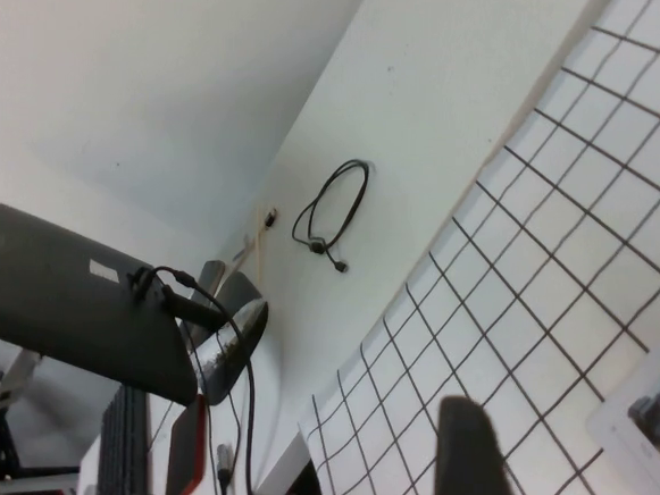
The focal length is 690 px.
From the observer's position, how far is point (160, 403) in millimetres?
1172

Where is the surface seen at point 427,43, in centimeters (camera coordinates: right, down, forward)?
(12.5, -26.1, 89.3)

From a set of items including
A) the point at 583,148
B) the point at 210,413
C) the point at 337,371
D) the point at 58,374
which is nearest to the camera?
the point at 583,148

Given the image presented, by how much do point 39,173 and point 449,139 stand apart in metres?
1.101

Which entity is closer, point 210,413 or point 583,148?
point 583,148

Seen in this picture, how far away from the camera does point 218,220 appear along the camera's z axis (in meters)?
1.656

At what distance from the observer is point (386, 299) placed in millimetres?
701

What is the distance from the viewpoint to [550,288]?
0.509m

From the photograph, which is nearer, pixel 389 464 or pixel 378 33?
pixel 389 464

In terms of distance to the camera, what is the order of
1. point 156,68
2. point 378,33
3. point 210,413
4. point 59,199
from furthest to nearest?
point 59,199 > point 156,68 > point 378,33 > point 210,413

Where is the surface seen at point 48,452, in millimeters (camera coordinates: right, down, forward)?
(-1215, 886, 2974)

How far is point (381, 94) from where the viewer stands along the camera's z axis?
95.3 cm

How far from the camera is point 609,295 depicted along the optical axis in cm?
46.1

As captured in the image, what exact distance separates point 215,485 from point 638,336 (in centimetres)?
58.4

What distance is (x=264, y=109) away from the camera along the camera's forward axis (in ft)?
4.930

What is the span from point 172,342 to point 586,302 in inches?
21.50

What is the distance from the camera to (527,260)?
543mm

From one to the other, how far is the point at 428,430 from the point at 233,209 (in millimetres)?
1157

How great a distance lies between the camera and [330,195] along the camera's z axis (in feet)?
3.124

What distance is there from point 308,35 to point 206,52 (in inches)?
8.29

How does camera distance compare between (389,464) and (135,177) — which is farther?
(135,177)

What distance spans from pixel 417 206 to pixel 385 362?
0.593 ft

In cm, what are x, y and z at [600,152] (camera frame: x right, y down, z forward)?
(20.4, -7.1, 52.6)
